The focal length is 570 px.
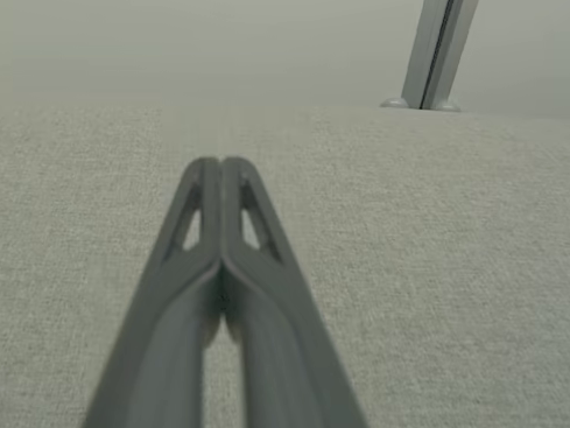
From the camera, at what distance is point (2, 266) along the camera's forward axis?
264mm

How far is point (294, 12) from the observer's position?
27.56 inches

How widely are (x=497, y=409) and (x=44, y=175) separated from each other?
0.260 m

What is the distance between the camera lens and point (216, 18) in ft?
2.295

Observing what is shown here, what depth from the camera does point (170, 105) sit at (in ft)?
1.389

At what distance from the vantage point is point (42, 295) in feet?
0.829

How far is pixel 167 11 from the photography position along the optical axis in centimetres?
69.2

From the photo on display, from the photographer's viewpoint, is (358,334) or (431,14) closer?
(358,334)

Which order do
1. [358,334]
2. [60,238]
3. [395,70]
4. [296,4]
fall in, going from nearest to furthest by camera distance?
[358,334] < [60,238] < [296,4] < [395,70]

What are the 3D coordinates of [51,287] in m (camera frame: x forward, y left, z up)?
(0.256, 0.105, -0.033)

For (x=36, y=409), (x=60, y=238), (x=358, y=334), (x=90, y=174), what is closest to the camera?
(x=36, y=409)

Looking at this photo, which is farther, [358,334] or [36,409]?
[358,334]

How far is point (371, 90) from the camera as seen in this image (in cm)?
77.1

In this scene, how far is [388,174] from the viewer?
1.191 feet

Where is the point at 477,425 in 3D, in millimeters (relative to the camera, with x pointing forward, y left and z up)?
(230, -71, -77)

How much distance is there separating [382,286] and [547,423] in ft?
0.271

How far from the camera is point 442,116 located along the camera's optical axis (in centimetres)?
45.8

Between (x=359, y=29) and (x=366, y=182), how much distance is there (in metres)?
0.428

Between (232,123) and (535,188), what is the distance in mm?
203

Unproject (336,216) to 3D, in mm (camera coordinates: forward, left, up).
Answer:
(319, -28, 0)

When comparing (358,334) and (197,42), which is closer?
(358,334)

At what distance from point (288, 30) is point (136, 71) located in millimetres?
212

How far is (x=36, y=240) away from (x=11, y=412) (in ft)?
0.310
